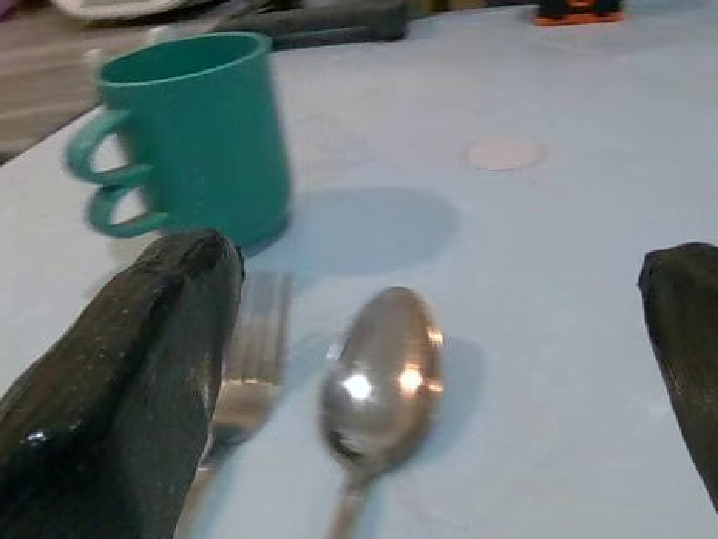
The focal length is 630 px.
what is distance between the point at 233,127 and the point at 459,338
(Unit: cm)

13.0 centimetres.

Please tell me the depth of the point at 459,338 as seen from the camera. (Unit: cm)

24.1 centimetres.

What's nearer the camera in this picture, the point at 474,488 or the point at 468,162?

The point at 474,488.

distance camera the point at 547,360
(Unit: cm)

22.6 centimetres.

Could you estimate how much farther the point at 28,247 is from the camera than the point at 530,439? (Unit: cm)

15.5 centimetres.

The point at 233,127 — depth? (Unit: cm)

26.9 centimetres.

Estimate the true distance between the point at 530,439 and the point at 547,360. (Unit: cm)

3.5 centimetres.

